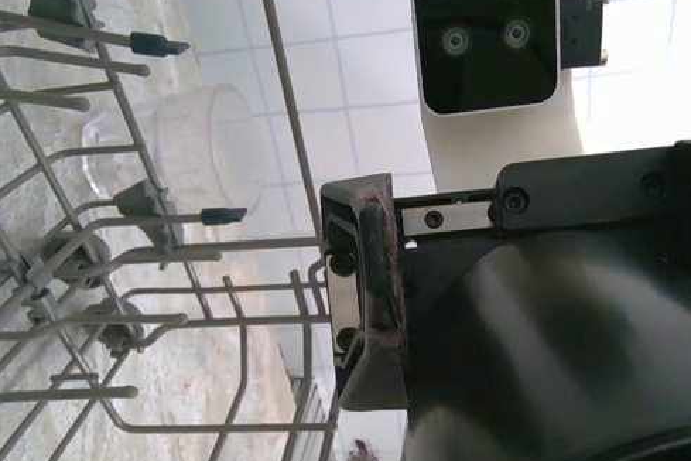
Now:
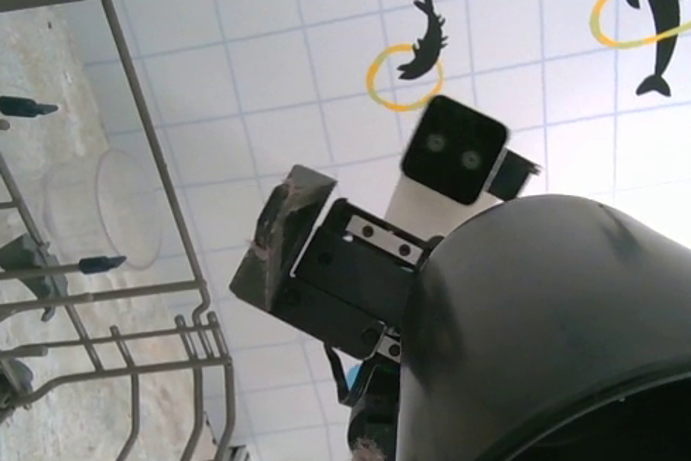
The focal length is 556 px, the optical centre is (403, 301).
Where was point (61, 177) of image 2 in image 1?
[172, 114]
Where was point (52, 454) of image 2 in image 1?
[154, 392]
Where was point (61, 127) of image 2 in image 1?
hidden
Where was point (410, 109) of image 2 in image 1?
hidden
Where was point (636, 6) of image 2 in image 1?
out of view
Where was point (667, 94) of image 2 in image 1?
out of view
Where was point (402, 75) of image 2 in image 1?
hidden
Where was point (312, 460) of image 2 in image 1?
hidden
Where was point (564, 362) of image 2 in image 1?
on the gripper
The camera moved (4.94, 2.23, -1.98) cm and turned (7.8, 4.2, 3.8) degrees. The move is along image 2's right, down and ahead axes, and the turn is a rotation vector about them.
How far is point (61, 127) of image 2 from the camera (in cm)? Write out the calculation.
In image 1: hidden, so can't triangulate
Estimated depth: about 45.6 cm
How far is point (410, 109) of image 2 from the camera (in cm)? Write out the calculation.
In image 1: hidden, so can't triangulate
Estimated depth: about 59.9 cm
